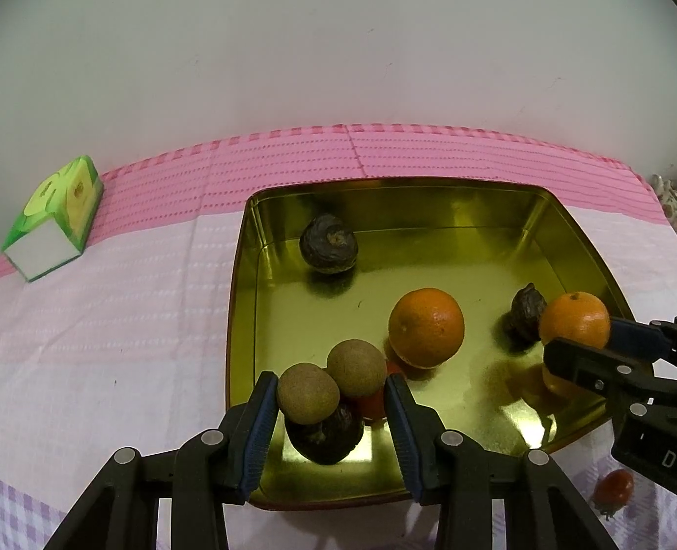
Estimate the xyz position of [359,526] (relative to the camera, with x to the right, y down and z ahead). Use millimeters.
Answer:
(11, 120, 108)

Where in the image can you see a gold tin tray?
(249, 283)

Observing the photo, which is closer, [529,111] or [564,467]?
[564,467]

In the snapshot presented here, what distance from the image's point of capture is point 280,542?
0.333 ft

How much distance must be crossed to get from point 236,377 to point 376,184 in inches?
5.76

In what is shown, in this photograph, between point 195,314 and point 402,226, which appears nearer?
point 195,314

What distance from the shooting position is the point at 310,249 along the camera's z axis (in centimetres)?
18.6

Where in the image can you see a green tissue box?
(55, 217)

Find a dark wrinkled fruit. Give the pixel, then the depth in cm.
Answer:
(325, 438), 11.4 cm

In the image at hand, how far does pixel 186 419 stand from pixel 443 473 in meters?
0.14

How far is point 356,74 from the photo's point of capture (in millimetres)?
307

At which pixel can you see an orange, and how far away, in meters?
(574, 320), 0.113 meters

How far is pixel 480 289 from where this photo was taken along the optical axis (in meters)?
0.20

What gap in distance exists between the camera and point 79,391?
14.2cm

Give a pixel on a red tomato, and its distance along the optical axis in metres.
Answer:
(371, 404), 0.121 metres

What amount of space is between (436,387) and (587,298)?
0.10 meters

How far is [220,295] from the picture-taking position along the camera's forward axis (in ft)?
0.64

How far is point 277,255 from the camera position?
0.706ft

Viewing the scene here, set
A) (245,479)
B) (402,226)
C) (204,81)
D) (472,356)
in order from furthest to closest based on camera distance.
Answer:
(204,81)
(402,226)
(472,356)
(245,479)

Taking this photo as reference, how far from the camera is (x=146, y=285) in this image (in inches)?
7.91

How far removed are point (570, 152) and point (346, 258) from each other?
1.519 ft

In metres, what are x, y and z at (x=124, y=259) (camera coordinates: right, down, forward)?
(-0.189, -0.018, 0.218)
